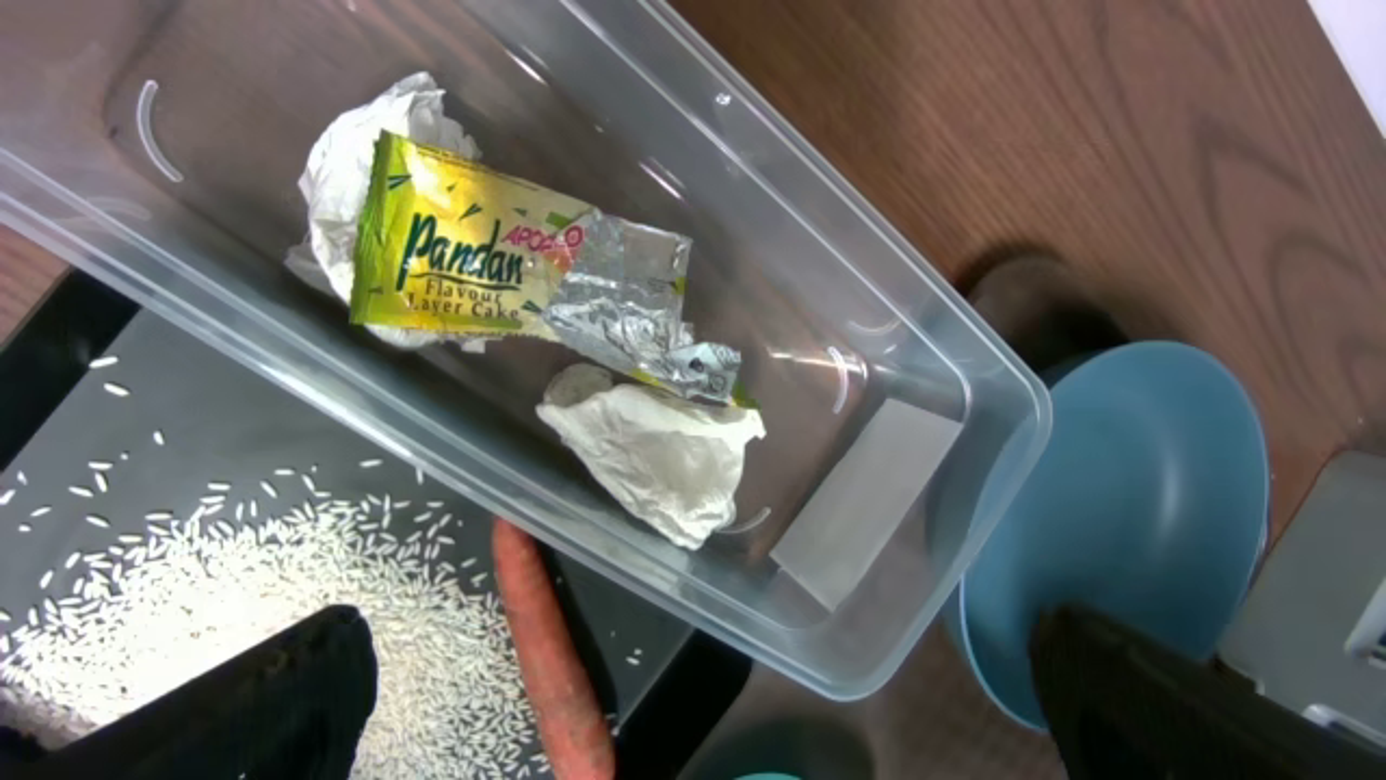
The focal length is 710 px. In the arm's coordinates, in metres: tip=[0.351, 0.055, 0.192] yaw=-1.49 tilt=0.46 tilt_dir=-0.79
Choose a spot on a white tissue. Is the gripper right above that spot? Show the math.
White tissue: at (657, 443)
Going straight down, the gripper lands at: (516, 398)
Error right in the image ≈ 0.046 m
Error up in the image ≈ -0.013 m
Image right, in the arm's axes = (cos(yaw), sin(yaw)) = (cos(-1.49), sin(-1.49)) = (0.081, -0.997)
Image up, in the arm's axes = (-sin(yaw), cos(yaw)) = (0.997, 0.081)
Move = error right × image right + error up × image up = 0.046 × (0.081, -0.997) + (-0.013) × (0.997, 0.081) = (-0.009, -0.047) m
Goal = tip + move = (0.351, 0.055) + (-0.009, -0.047) = (0.342, 0.008) m
Distance to move = √((-0.009)² + (-0.047)²) = 0.048 m
Lined up (within 0.02 m)? 0.048 ≥ 0.02, so no
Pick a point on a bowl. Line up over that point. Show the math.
Bowl: at (1129, 534)
Going straight down, the gripper lands at: (516, 398)
Error right in the image ≈ 0.342 m
Error up in the image ≈ -0.096 m
Image right, in the arm's axes = (cos(yaw), sin(yaw)) = (cos(-1.49), sin(-1.49)) = (0.081, -0.997)
Image up, in the arm's axes = (-sin(yaw), cos(yaw)) = (0.997, 0.081)
Move = error right × image right + error up × image up = 0.342 × (0.081, -0.997) + (-0.096) × (0.997, 0.081) = (-0.068, -0.349) m
Goal = tip + move = (0.351, 0.055) + (-0.068, -0.349) = (0.283, -0.294) m
Distance to move = √((-0.068)² + (-0.349)²) = 0.356 m
Lined up to begin with (within 0.02 m)? 0.356 ≥ 0.02, so no
